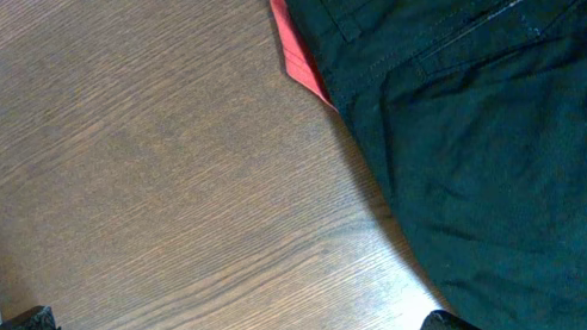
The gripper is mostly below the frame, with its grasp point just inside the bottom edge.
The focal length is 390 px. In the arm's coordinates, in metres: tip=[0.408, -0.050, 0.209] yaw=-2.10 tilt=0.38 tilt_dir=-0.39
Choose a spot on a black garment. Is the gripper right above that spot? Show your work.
Black garment: pixel (470, 67)
Where the gripper would land: (253, 215)
Error right in the picture ≈ 0.145 m
Error up in the picture ≈ 0.106 m
Picture right, in the arm's axes = (cos(yaw), sin(yaw)) = (cos(-2.10), sin(-2.10)) = (-0.505, -0.863)
Picture up, in the arm's axes = (-sin(yaw), cos(yaw)) = (0.863, -0.505)
Move = error right × picture right + error up × picture up = 0.145 × (-0.505, -0.863) + 0.106 × (0.863, -0.505) = (0.018, -0.179) m
Target = tip + move = (0.408, -0.050) + (0.018, -0.179) = (0.426, -0.229) m
Length of the move = √(0.018² + (-0.179)²) = 0.180 m
Lined up (within 0.02 m)? 0.180 ≥ 0.02, so no
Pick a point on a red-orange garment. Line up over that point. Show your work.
Red-orange garment: pixel (301, 63)
Where the gripper would land: (253, 215)
Error right in the picture ≈ 0.036 m
Error up in the picture ≈ 0.117 m
Picture right, in the arm's axes = (cos(yaw), sin(yaw)) = (cos(-2.10), sin(-2.10)) = (-0.505, -0.863)
Picture up, in the arm's axes = (-sin(yaw), cos(yaw)) = (0.863, -0.505)
Move = error right × picture right + error up × picture up = 0.036 × (-0.505, -0.863) + 0.117 × (0.863, -0.505) = (0.083, -0.090) m
Target = tip + move = (0.408, -0.050) + (0.083, -0.090) = (0.491, -0.140) m
Length of the move = √(0.083² + (-0.090)²) = 0.122 m
Already lined up (within 0.02 m)? 0.122 ≥ 0.02, so no
